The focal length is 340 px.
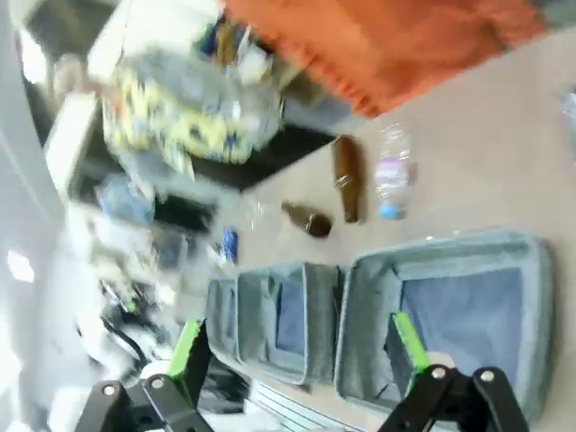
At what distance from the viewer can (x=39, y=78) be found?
3.357 m

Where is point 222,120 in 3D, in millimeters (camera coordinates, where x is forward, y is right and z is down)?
(1166, -234, -341)

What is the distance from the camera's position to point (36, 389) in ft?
12.866

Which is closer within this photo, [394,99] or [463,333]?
[463,333]

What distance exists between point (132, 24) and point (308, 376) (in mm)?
5287

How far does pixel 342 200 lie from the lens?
65.0cm

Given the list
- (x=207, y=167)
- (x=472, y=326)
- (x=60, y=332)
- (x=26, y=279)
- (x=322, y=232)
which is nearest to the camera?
(x=472, y=326)

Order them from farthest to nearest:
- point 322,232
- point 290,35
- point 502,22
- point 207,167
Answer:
point 207,167 → point 322,232 → point 290,35 → point 502,22

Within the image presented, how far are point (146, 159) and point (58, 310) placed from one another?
507.7 centimetres

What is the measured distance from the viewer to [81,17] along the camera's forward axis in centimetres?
411.7

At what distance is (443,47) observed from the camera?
0.513 m

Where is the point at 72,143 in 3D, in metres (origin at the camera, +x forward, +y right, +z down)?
(5.179, -3.918, -1.343)

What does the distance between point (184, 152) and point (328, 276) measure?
2.875ft

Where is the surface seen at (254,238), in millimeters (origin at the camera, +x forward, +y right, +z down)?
(1059, -105, 71)

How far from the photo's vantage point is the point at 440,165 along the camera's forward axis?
50.0 centimetres

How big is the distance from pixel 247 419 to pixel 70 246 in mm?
5653

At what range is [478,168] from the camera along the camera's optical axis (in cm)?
43.3

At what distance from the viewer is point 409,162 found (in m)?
0.563

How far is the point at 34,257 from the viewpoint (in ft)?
13.541

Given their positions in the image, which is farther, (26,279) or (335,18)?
(26,279)

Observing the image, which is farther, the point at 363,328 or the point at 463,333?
the point at 363,328

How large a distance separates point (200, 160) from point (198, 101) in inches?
9.16

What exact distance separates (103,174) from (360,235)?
21.030 feet
